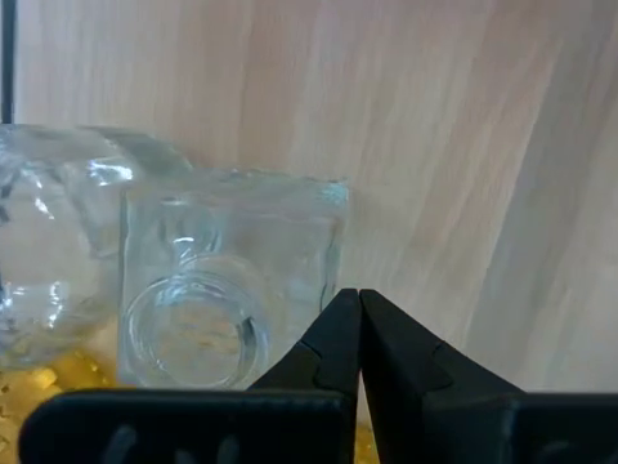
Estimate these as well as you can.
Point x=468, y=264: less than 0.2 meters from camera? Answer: yes
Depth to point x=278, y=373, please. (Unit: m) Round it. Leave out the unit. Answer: 0.06
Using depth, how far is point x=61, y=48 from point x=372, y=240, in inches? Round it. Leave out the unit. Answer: 5
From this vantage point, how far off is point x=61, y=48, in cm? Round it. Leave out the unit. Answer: 16
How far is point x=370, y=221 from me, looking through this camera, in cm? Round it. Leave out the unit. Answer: 16
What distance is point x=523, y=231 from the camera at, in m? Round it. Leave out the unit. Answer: 0.20
